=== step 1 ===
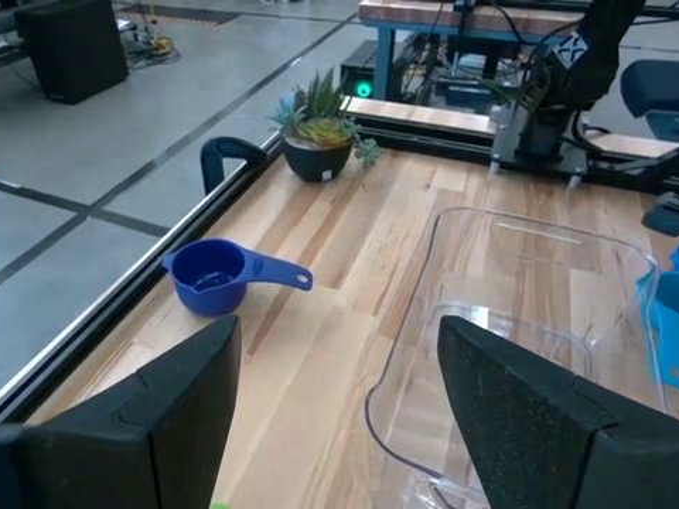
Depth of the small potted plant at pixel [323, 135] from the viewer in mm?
607 millimeters
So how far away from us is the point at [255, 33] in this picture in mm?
4652 millimeters
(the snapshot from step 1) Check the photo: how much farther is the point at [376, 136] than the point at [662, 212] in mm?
326 millimeters
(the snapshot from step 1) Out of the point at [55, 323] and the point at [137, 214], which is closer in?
the point at [55, 323]
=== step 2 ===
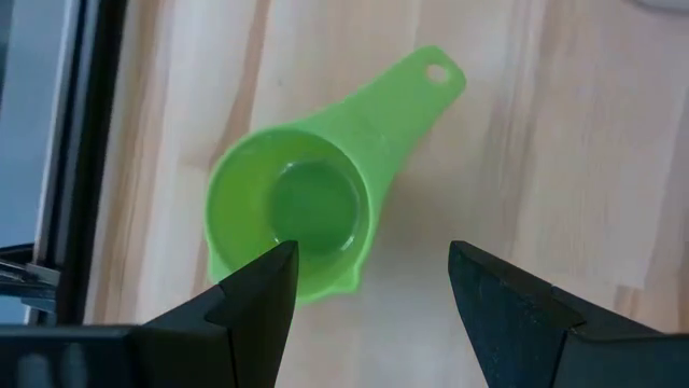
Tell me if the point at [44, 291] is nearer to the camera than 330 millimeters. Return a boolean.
true
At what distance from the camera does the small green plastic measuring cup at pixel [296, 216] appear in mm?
201 millimeters
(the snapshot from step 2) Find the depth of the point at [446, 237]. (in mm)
190 millimeters
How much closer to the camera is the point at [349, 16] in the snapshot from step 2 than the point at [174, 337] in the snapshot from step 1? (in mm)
228 millimeters
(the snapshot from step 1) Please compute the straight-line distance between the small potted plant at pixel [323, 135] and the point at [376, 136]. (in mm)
159 millimeters
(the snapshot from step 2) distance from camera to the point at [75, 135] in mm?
212 millimeters
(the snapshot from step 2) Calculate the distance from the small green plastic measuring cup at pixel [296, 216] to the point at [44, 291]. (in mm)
156 millimeters
